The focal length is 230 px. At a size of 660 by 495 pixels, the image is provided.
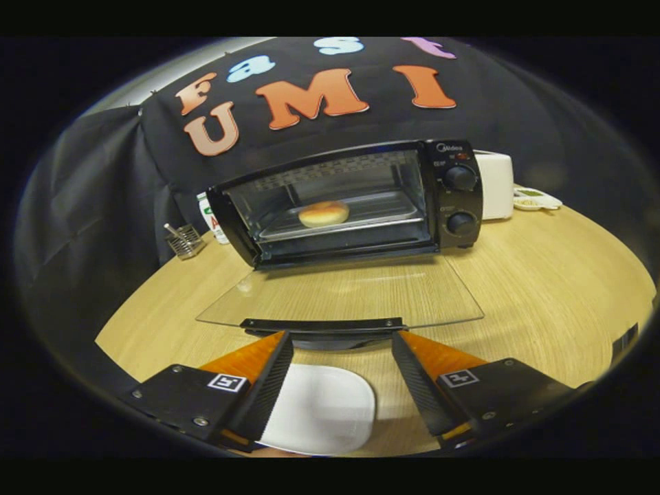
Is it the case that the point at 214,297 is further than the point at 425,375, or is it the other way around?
the point at 214,297

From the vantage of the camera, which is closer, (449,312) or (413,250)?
(449,312)

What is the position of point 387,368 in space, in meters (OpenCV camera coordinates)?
(0.052, 0.127, 0.173)

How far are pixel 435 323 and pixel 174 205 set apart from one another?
129.0 centimetres

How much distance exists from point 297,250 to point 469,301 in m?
0.27

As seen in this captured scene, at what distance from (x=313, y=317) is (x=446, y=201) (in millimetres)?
237

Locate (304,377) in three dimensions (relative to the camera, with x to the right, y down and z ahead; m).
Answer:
(-0.027, 0.143, 0.182)

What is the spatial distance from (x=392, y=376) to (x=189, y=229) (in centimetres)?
73.6

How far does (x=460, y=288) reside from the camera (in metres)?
0.24

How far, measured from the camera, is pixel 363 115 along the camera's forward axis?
2.101ft

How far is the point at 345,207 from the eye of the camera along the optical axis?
13.75 inches

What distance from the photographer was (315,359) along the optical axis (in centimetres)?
20.4

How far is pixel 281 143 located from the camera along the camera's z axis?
0.76 metres

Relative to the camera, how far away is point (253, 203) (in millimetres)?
375

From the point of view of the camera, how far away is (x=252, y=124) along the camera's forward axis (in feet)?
2.36

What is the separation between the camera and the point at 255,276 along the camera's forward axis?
0.40 meters

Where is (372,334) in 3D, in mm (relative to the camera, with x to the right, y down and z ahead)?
(39, 92, 190)

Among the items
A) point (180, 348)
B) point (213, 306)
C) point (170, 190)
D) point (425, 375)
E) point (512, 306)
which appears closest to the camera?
point (425, 375)

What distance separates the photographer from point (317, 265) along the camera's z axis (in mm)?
375

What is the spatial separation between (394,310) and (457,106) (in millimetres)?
796

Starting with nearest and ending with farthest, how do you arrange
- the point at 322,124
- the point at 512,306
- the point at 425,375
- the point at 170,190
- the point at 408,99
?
the point at 425,375, the point at 512,306, the point at 408,99, the point at 322,124, the point at 170,190

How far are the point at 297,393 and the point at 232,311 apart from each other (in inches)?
7.90

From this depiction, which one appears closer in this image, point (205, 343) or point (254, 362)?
point (254, 362)
